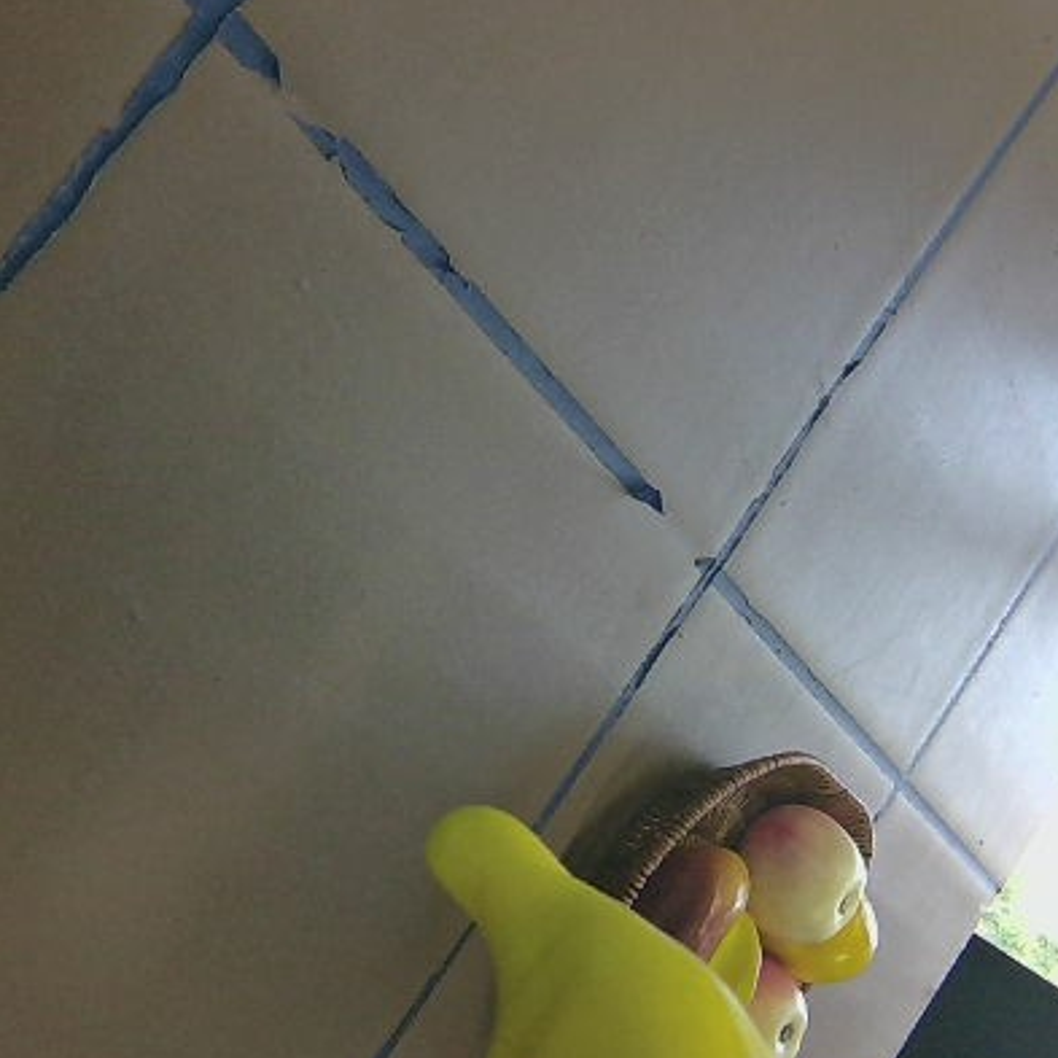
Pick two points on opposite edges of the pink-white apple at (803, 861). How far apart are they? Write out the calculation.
True size ≈ 8.2 cm
Edge pixels: (795, 806), (815, 942)
Size in the image = √((815 − 795)² + (942 − 806)²) = 137 px
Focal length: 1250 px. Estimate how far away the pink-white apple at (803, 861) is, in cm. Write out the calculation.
Depth = focal length × true size ÷ size in the image = 1250 × 8.2 ÷ 137 = 74.8 cm
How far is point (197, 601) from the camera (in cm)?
44.2
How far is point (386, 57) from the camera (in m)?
0.409
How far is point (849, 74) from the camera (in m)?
0.581
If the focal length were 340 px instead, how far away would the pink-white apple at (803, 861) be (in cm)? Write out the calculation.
Depth = focal length × true size ÷ size in the image = 340 × 8.2 ÷ 137 = 20.4 cm
